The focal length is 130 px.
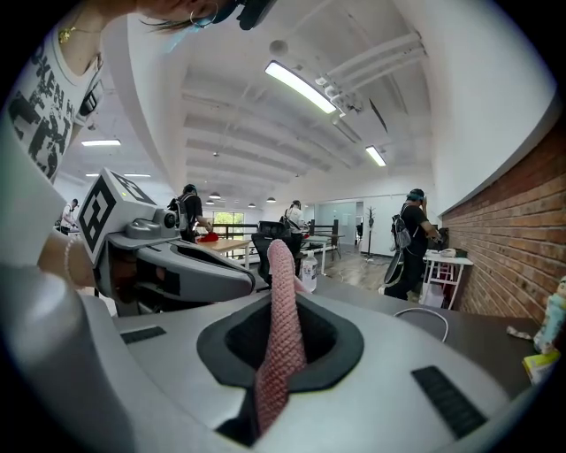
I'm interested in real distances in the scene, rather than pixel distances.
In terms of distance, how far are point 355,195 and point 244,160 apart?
4.522m

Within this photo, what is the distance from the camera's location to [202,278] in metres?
0.085

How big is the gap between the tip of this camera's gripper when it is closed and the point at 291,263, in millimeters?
24

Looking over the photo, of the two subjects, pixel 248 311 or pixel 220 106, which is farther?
pixel 220 106

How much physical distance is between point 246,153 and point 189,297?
196.80 inches

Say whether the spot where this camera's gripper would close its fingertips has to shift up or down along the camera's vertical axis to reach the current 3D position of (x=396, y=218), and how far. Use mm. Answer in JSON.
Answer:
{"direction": "up", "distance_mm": 128}

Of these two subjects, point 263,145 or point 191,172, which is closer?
point 263,145

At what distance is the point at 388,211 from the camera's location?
12.999 ft

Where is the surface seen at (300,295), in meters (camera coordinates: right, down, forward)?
(0.011, 0.052, 0.089)

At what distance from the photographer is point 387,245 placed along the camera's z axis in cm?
397.4

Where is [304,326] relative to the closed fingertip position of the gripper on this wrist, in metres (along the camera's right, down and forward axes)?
(0.019, 0.012, -0.036)

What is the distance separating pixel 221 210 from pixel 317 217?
4.253 meters

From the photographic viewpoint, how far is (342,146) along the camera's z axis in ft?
12.138

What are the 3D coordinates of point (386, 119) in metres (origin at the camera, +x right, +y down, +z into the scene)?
(2.066, -2.130, 1.859)

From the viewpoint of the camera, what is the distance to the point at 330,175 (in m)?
5.452

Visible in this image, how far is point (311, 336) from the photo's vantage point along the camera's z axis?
0.207 feet

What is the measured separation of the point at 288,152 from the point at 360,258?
442.3 cm

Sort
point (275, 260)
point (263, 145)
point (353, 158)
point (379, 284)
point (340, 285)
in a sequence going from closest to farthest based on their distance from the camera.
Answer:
point (275, 260)
point (340, 285)
point (379, 284)
point (263, 145)
point (353, 158)

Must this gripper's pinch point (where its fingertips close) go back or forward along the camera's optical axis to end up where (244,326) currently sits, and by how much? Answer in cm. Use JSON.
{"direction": "back", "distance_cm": 4.9}

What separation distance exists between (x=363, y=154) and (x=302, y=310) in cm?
540.3

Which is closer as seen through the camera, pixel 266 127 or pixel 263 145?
pixel 266 127

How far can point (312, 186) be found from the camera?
569.4 centimetres

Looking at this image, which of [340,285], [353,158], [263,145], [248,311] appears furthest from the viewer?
[353,158]

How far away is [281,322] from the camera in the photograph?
0.070m

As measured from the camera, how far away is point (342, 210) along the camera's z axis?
5.488 metres

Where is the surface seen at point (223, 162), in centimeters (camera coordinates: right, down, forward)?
(-230.0, -230.7, 444.1)

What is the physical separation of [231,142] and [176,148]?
160.9 cm
